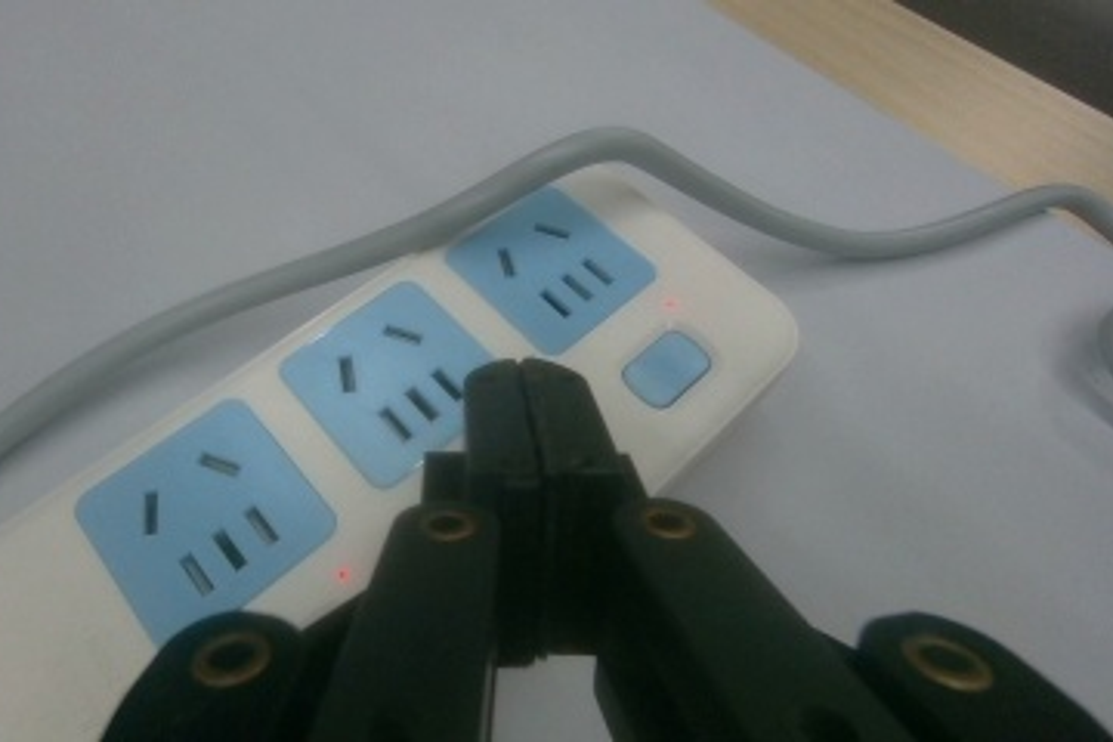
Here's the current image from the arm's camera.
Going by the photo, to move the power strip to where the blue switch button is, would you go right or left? right
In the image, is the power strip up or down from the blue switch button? down
